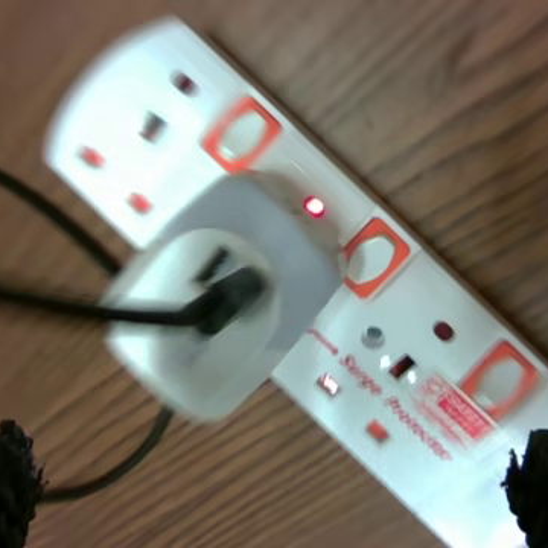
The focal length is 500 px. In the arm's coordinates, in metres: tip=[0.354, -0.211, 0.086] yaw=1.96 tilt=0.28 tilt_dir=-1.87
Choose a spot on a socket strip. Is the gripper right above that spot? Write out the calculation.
Socket strip: pixel (408, 372)
Spot straight below the gripper: (331, 331)
Error right in the image ≈ 0.025 m
Error up in the image ≈ -0.011 m
Image right, in the arm's axes = (cos(yaw), sin(yaw)) = (cos(1.96), sin(1.96)) = (-0.379, 0.925)
Image up, in the arm's axes = (-sin(yaw), cos(yaw)) = (-0.925, -0.379)
Move = error right × image right + error up × image up = 0.025 × (-0.379, 0.925) + (-0.011) × (-0.925, -0.379) = (0.001, 0.027) m
New position = tip + move = (0.354, -0.211) + (0.001, 0.027) = (0.355, -0.184) m
Distance to move = √(0.001² + 0.027²) = 0.027 m
Lined up (within 0.02 m)? 0.027 ≥ 0.02, so no
